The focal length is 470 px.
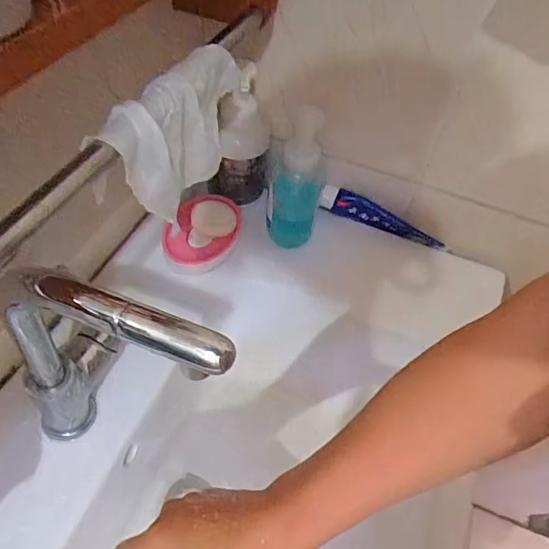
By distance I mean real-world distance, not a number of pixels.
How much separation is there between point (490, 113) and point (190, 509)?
48.4cm

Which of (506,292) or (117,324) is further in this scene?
(506,292)

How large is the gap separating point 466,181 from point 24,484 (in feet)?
1.902

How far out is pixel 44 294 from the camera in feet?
0.881

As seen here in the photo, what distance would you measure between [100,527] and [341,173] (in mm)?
505

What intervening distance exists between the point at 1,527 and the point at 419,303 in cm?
50.3

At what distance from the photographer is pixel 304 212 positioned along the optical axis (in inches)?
23.66

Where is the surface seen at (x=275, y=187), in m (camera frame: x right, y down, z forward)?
(0.001, -0.106, 0.580)

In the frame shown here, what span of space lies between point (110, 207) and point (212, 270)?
146 mm

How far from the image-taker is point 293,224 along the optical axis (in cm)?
60.9

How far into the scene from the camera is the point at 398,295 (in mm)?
612

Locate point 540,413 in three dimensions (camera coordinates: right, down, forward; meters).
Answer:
(0.152, 0.079, 0.270)

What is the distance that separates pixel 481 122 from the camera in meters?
0.524

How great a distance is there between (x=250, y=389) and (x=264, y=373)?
2.7cm

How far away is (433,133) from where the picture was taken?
549 millimetres

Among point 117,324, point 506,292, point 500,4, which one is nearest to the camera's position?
point 117,324

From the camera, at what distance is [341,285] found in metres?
0.615

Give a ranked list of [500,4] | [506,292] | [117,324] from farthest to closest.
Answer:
[506,292] > [500,4] > [117,324]

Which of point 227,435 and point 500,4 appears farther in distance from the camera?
point 227,435

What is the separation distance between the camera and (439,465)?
0.965 ft

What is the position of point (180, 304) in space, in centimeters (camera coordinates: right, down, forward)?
(-11.5, 3.6, 58.4)

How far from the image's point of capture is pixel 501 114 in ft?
1.678
